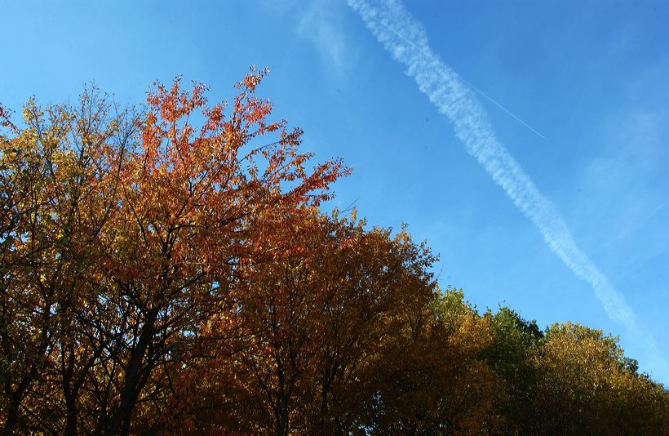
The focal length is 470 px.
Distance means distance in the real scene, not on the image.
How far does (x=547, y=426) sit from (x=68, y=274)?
31.7 m

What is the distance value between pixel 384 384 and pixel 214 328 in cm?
1116

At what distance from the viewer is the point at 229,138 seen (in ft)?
41.8

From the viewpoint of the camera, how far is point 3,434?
10219mm

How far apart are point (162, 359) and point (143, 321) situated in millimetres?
1565

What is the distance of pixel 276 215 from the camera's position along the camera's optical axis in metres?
12.8

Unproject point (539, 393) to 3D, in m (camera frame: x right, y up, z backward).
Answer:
(14.18, -12.15, -32.50)

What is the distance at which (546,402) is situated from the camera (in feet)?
105

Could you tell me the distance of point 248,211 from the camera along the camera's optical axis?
489 inches

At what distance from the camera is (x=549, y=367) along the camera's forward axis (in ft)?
116

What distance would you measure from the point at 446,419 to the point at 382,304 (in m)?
10.3

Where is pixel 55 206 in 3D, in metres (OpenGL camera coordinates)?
(-6.52, 0.28, -10.98)

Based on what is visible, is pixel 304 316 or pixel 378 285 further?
pixel 378 285

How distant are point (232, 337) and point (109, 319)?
3340 mm

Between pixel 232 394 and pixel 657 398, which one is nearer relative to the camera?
pixel 232 394

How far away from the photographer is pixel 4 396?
1059 centimetres

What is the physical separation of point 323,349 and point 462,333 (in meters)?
12.6

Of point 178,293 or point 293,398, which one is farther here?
point 293,398

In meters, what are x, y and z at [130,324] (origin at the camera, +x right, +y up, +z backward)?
(-5.56, -2.91, -12.85)

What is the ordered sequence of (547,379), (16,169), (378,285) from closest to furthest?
1. (16,169)
2. (378,285)
3. (547,379)

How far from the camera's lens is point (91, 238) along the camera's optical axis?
10242 mm

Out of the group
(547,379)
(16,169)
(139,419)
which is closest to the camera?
(16,169)

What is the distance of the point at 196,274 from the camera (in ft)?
37.5
